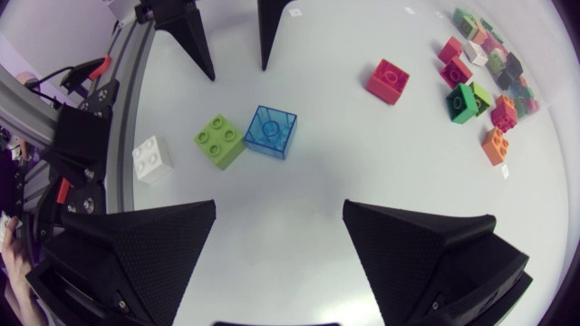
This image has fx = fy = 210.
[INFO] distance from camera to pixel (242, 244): 147 mm
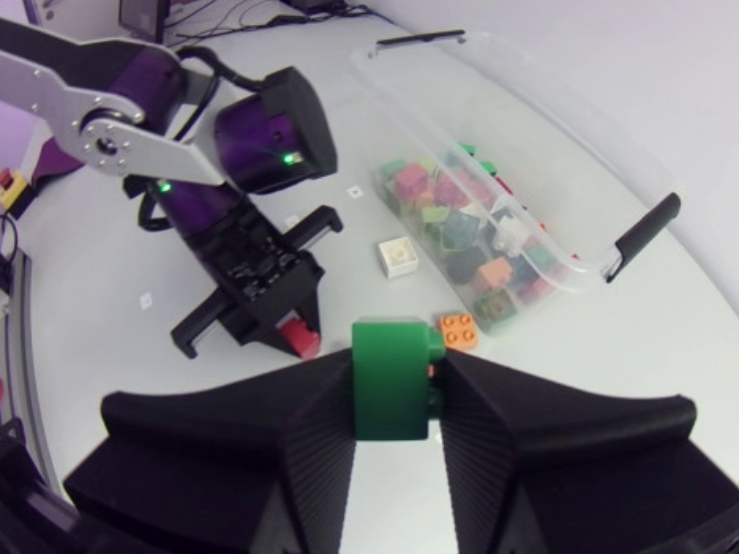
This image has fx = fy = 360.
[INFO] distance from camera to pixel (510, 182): 396 mm
